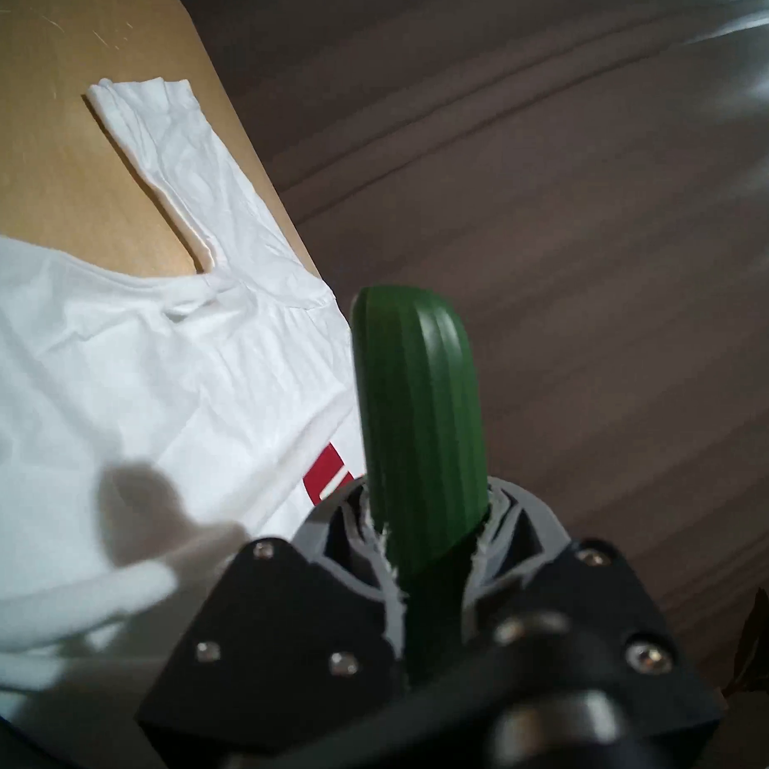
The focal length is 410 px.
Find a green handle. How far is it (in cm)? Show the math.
Location: (421, 437)
Endpoints: (368, 487), (486, 475)
Span in pixels = √((486 − 368)² + (487 − 475)²) = 119 px
Physical span ≈ 2.8 cm
Depth = focal length × physical span ÷ span in pixels = 410 × 2.8 ÷ 119 = 9.6 cm
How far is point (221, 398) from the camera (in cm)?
16.1
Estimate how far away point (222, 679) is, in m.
0.05
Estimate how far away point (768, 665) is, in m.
0.86
